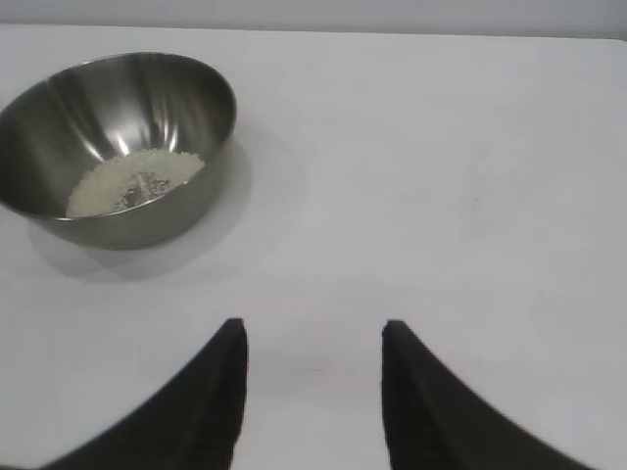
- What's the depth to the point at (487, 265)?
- 0.408 metres.
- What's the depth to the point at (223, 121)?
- 0.464 metres.
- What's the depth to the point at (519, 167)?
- 0.480 metres.
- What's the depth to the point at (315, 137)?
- 0.526 metres.
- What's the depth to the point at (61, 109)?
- 0.478 metres.
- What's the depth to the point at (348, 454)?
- 0.319 metres.
